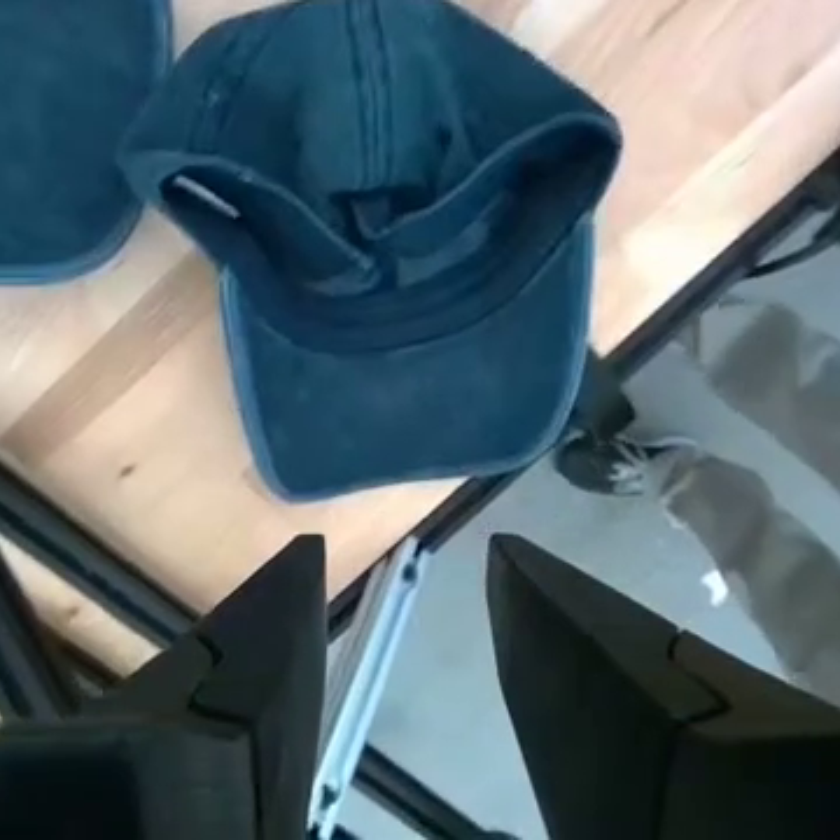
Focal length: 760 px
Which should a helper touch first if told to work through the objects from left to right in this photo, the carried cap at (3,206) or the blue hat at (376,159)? The carried cap
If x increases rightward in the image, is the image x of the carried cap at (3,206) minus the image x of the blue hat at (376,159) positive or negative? Negative
